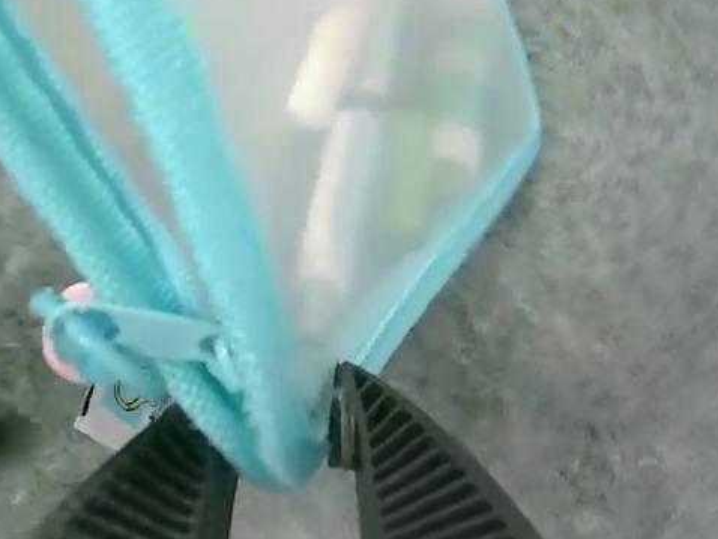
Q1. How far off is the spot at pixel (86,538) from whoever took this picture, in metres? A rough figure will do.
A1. 0.08 metres

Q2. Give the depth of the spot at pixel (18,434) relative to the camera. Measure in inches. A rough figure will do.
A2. 9 inches

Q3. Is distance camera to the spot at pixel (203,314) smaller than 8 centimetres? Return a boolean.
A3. false

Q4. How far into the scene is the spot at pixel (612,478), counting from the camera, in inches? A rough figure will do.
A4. 10 inches

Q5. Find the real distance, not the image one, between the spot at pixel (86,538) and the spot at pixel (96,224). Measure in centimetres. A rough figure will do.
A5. 4 centimetres

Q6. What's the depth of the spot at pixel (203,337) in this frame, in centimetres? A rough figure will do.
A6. 9 centimetres

